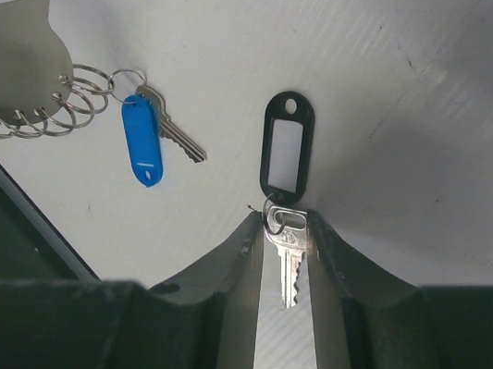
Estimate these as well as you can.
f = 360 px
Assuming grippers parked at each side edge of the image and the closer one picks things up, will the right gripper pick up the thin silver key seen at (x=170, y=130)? no
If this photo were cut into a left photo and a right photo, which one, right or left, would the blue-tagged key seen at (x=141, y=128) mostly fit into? left
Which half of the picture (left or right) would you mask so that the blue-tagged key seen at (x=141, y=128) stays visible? right
